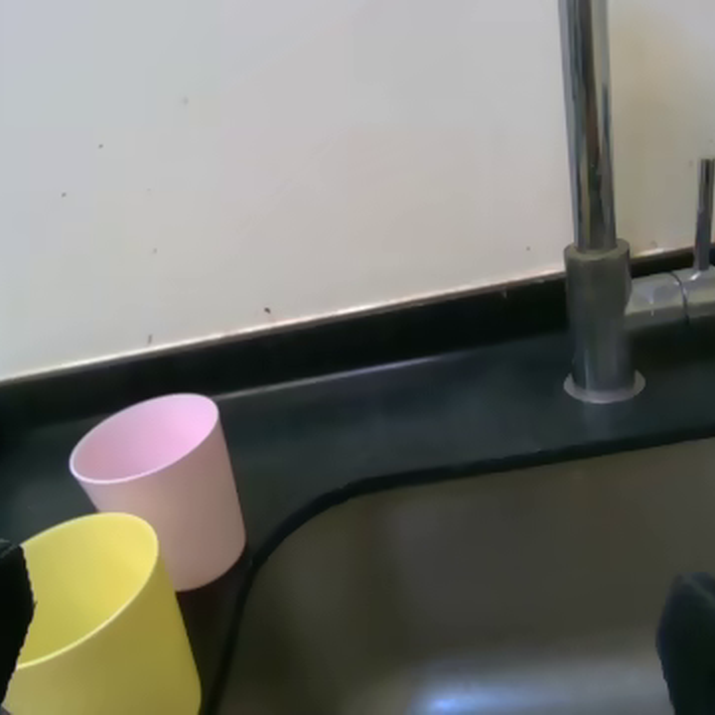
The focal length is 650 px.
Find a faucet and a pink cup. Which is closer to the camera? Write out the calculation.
Faucet: at (618, 304), depth ≈ 37.5 cm
Pink cup: at (163, 479), depth ≈ 30.2 cm
Compare the depths: 30.2 < 37.5
Answer: pink cup
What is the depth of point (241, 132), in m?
0.448
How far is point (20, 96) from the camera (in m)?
0.445
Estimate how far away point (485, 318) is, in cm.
48.1
